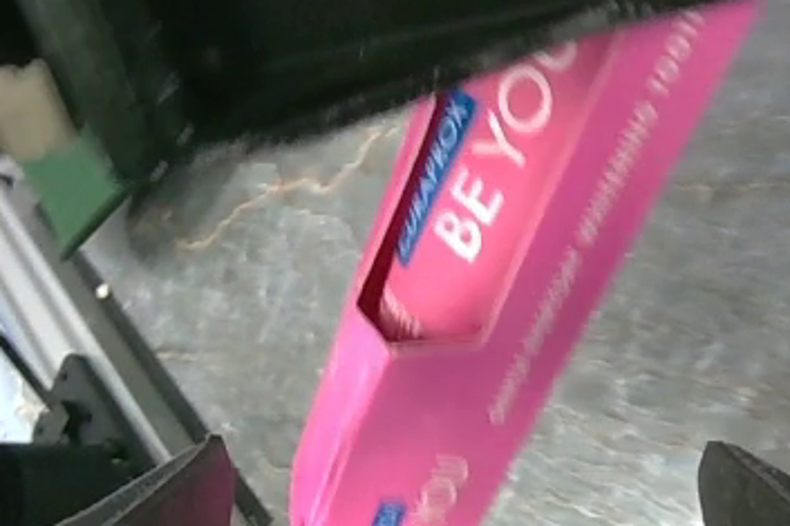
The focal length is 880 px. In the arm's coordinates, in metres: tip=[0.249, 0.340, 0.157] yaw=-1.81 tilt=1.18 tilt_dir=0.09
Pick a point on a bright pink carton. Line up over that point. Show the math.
Bright pink carton: at (488, 263)
Where the gripper would land: (769, 488)
Error right in the image ≈ 0.011 m (measured parallel to the ground, though from here the point appears left of the landing spot)
Error up in the image ≈ 0.031 m
Image right, in the arm's axes = (cos(yaw), sin(yaw)) = (cos(-1.81), sin(-1.81)) = (-0.237, -0.972)
Image up, in the arm's axes = (-sin(yaw), cos(yaw)) = (0.972, -0.237)
Move = error right · image right + error up · image up = 0.011 · (-0.237, -0.972) + 0.031 · (0.972, -0.237) = (0.028, -0.018) m
Goal = tip + move = (0.249, 0.340) + (0.028, -0.018) = (0.277, 0.322) m
Distance to move = √(0.028² + (-0.018)²) = 0.033 m
Lined up to begin with (within 0.02 m)? 0.033 ≥ 0.02, so no
